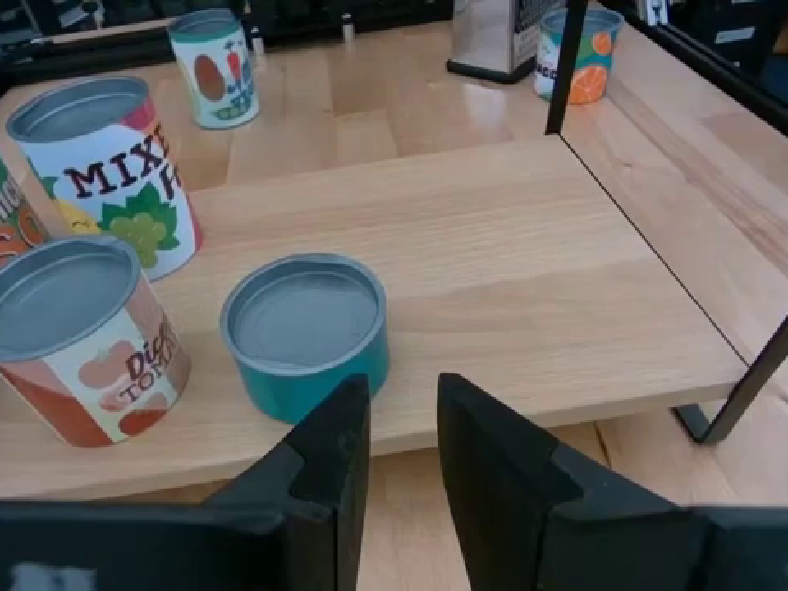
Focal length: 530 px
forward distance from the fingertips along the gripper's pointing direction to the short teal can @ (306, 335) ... 91 millimetres
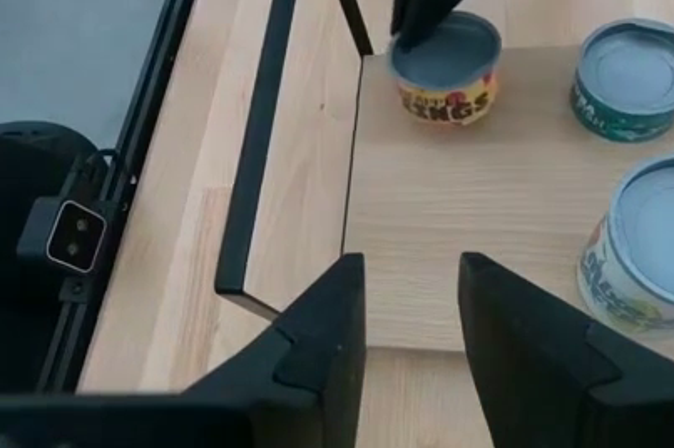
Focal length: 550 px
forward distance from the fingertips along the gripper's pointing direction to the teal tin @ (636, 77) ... 215 millimetres
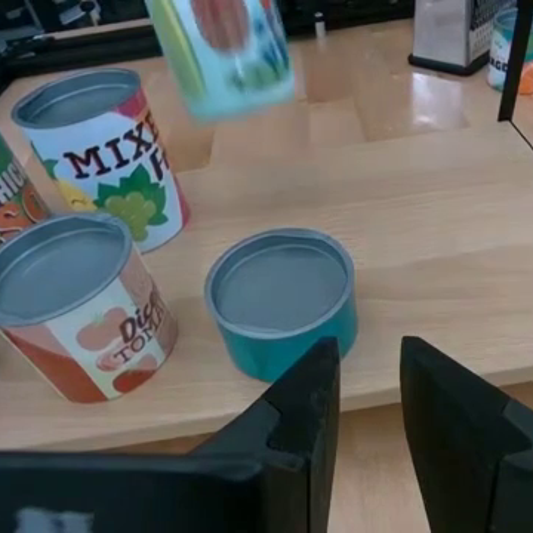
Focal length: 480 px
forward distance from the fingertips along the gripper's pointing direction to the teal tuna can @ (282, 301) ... 92 millimetres
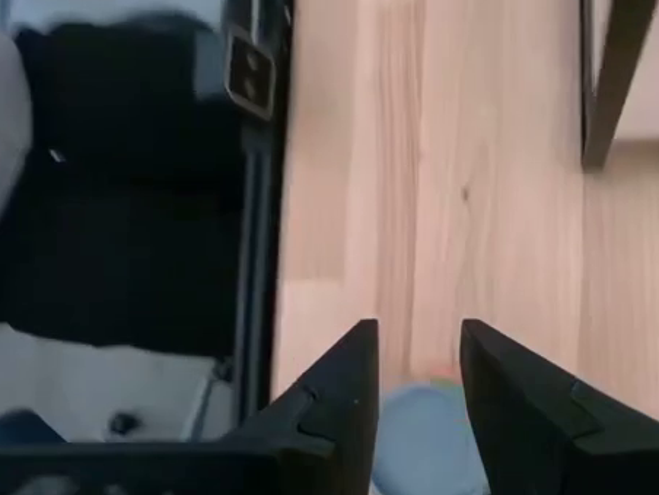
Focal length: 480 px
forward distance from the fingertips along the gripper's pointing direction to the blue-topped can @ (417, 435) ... 81 millimetres
